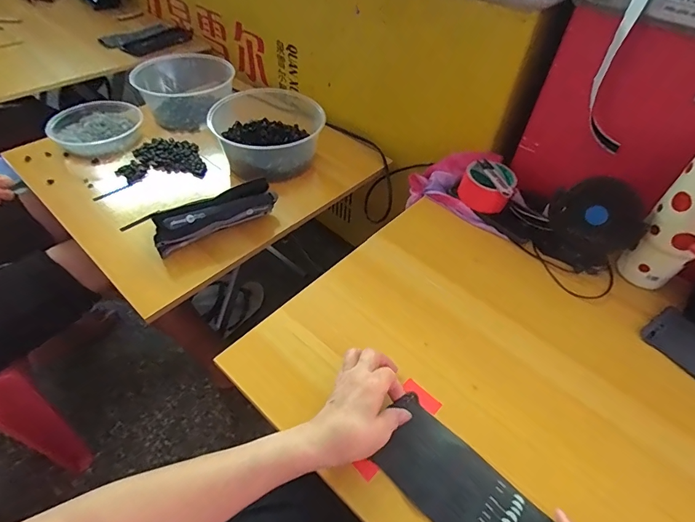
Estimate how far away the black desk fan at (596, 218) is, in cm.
59.6
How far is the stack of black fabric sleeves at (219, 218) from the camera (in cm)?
68.1
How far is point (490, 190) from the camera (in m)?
0.653
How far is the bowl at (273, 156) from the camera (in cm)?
82.4
